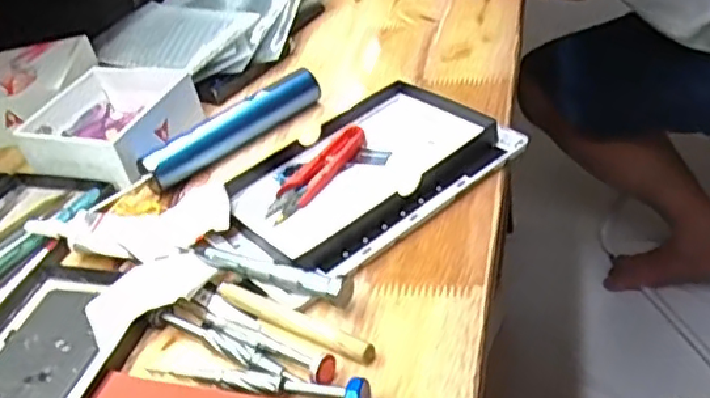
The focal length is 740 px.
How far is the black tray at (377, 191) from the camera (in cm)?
50.0
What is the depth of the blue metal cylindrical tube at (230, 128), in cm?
56.1
